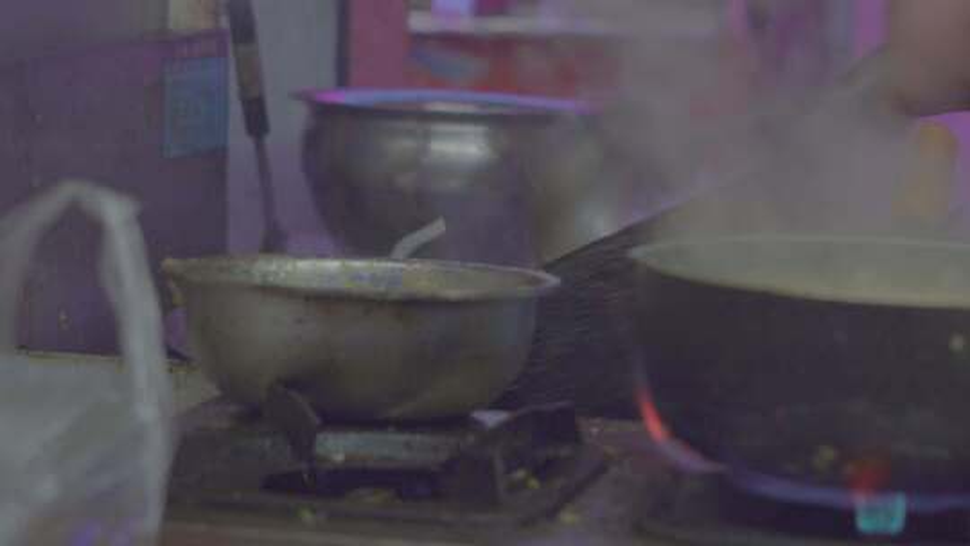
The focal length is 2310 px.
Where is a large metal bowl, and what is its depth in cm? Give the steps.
Location: (361, 333)
Edge pixels: (189, 322), (530, 340)
Span in the image = √((530 - 189)² + (340 - 322)²) = 341 px
Physical span ≈ 25.6 cm
Depth = focal length · physical span / span in the image = 2310 · 25.6 / 341 = 173.4 cm
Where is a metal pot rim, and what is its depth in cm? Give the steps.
Location: (363, 284)
Edge pixels: (162, 266), (557, 284)
Span in the image = √((557 - 162)² + (284 - 266)²) = 395 px
Physical span ≈ 31.1 cm
Depth = focal length · physical span / span in the image = 2310 · 31.1 / 395 = 181.9 cm
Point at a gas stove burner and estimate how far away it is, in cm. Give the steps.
Location: (383, 466)
Edge pixels: (175, 466), (602, 469)
Span in the image = √((602 - 175)² + (469 - 466)²) = 427 px
Physical span ≈ 31.3 cm
Depth = focal length · physical span / span in the image = 2310 · 31.3 / 427 = 169.3 cm
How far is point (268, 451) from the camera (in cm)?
172.8
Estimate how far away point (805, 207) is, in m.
2.096
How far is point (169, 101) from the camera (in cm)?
235.0
